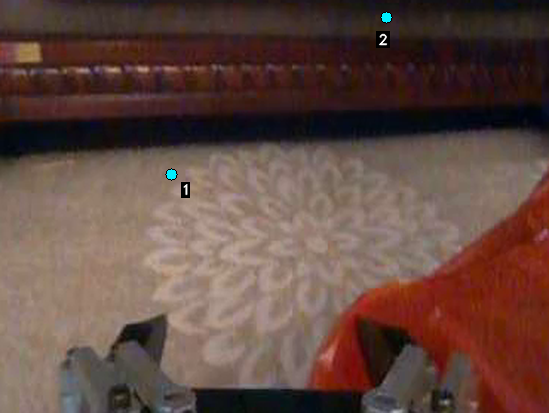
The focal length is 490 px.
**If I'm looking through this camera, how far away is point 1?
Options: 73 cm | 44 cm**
73 cm

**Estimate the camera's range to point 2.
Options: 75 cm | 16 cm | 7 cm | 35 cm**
75 cm

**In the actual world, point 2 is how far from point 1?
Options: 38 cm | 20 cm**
38 cm

